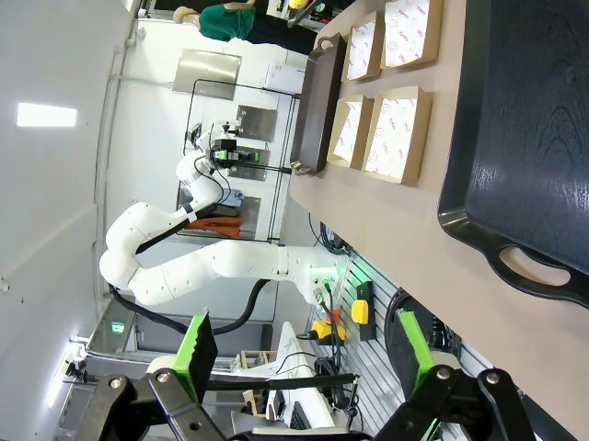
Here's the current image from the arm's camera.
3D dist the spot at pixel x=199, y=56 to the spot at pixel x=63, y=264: 2.98 meters
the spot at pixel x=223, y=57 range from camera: 3.85 meters
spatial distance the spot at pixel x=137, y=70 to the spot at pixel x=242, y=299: 3.40 meters
